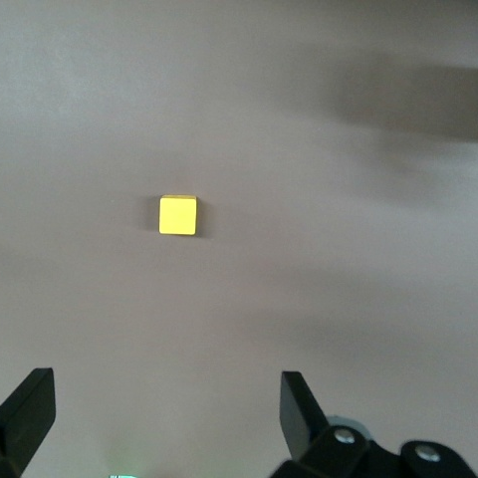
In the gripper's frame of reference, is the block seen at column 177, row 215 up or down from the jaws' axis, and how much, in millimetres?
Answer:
up by 51
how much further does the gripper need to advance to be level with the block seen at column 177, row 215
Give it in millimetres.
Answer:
375
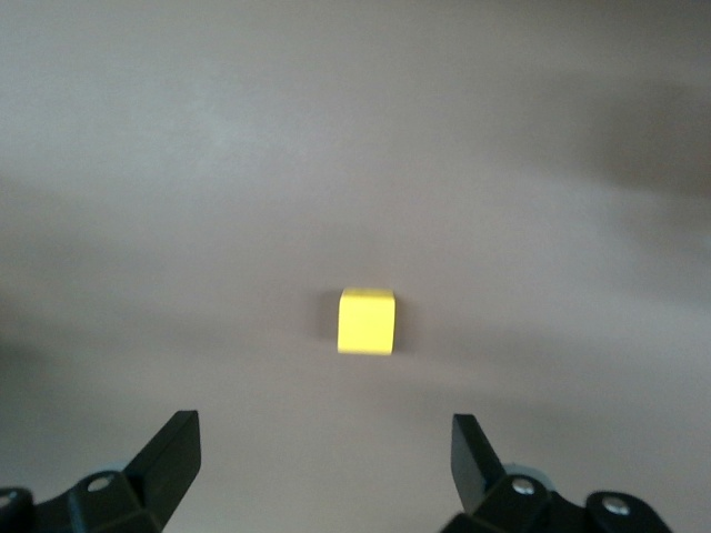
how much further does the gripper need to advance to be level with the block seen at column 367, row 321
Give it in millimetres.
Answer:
224
